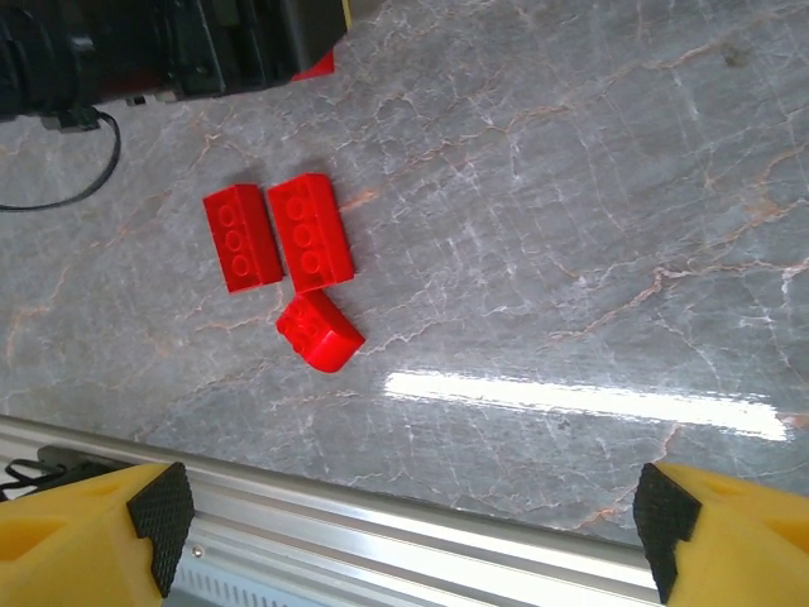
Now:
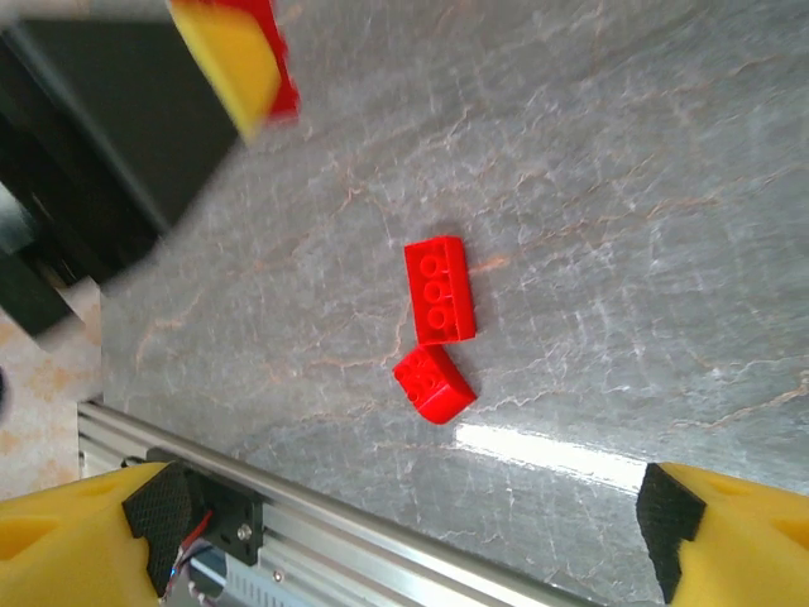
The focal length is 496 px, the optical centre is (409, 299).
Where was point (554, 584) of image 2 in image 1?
[458, 508]
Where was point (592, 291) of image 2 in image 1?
[461, 215]
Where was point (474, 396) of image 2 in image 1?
[362, 339]
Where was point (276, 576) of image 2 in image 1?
[195, 552]
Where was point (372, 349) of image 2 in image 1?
[255, 305]
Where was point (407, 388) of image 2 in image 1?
[292, 340]
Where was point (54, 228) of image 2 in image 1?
moved
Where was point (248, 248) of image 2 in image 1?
[108, 214]
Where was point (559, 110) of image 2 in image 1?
[408, 25]
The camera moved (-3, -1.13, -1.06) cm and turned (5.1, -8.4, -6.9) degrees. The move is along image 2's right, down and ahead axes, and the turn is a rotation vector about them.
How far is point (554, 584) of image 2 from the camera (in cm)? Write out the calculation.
Same point in image 1: (458, 508)
Lens distortion: small
With the camera's turn undone = (458, 508) rotated by (-5.1, 8.4, 6.9) degrees = (506, 577)
Disparity in x = 506 − 554 = -48 px
Pixels from centre = 506 − 409 = 97 px
Depth = (focal length × move right − pixels from centre × move ahead) ÷ disparity = (496 × (-3) − 97 × (-1.06)) ÷ (-48) = (-1488 − (-102.82)) ÷ (-48) = -1385.18 ÷ (-48) = 28.9 cm
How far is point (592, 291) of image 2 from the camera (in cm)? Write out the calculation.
Same point in image 1: (461, 215)
Lens distortion: small
With the camera's turn undone = (461, 215) rotated by (-5.1, 8.4, 6.9) degrees = (542, 270)
Disparity in x = 542 − 592 = -50 px
Pixels from centre = 542 − 409 = 133 px
Depth = (focal length × move right − pixels from centre × move ahead) ÷ disparity = (496 × (-3) − 133 × (-1.06)) ÷ (-50) = (-1488 − (-140.98)) ÷ (-50) = -1347.02 ÷ (-50) = 26.9 cm
